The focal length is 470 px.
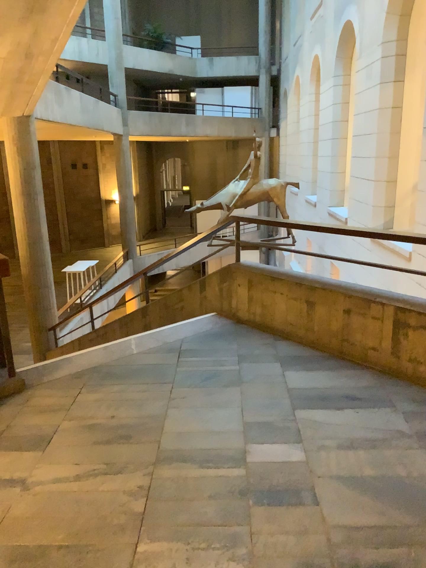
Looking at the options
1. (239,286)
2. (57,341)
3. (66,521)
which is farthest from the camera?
(239,286)

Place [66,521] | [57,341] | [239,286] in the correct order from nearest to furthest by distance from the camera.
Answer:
[66,521]
[57,341]
[239,286]

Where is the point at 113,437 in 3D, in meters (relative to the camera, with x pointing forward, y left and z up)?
(2.57, 0.54, -0.87)

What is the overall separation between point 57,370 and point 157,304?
5.54 feet

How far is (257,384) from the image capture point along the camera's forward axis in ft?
10.2

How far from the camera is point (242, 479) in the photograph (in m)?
2.21

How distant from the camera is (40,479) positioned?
7.38 feet

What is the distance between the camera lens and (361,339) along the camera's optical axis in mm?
3342

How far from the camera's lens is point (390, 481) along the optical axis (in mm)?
2152

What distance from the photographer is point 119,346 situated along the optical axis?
3801 millimetres

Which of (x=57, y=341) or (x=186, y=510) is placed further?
(x=57, y=341)

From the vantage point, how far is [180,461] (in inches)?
92.7

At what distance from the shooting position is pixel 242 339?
12.7ft

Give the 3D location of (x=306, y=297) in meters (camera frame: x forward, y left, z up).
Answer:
(3.71, -0.74, -0.15)

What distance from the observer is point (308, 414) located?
8.96 ft

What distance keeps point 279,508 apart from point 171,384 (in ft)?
4.23

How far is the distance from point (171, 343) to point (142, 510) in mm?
1845

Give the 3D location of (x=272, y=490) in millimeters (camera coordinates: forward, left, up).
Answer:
(2131, -275, -961)

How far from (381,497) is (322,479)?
0.27 meters

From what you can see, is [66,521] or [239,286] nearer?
[66,521]

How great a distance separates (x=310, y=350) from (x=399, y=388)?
2.69 ft

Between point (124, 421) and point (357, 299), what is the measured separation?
1.78 meters

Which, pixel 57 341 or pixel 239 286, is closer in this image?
pixel 57 341
